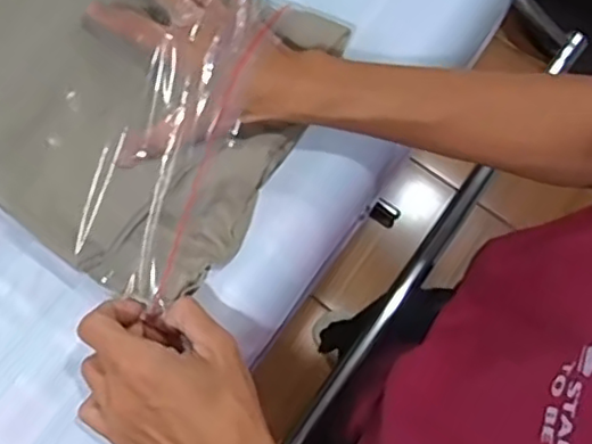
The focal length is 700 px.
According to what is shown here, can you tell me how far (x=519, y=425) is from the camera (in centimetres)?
32.3

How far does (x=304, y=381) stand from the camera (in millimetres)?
1461

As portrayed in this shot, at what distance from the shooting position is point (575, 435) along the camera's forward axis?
0.915 ft

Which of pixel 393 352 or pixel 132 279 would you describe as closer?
pixel 132 279

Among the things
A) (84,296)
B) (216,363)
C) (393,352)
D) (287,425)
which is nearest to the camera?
(216,363)

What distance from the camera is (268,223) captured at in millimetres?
522

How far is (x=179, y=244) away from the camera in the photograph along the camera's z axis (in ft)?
1.66

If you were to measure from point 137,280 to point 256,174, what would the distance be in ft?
0.36

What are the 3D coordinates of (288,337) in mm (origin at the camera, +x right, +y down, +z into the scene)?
(-17, 231, 1468)

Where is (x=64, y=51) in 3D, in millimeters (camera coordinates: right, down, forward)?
(-187, -137, 543)

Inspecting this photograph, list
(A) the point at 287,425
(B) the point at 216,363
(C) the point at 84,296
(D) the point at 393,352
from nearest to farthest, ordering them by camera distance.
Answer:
(B) the point at 216,363 < (C) the point at 84,296 < (D) the point at 393,352 < (A) the point at 287,425

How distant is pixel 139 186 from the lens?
51.1cm

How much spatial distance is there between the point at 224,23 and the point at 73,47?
0.13 m

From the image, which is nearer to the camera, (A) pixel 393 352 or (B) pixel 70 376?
(B) pixel 70 376

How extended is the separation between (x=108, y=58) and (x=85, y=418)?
0.874ft

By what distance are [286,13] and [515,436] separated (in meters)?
0.35

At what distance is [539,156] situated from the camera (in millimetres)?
471

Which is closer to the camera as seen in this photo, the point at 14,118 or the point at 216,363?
the point at 216,363

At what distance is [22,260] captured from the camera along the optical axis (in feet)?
1.67

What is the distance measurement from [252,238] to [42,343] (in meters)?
0.16

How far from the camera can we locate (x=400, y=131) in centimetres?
48.6

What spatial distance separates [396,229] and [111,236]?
3.545ft

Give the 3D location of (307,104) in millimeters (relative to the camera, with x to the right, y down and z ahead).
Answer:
(8, -84, 488)
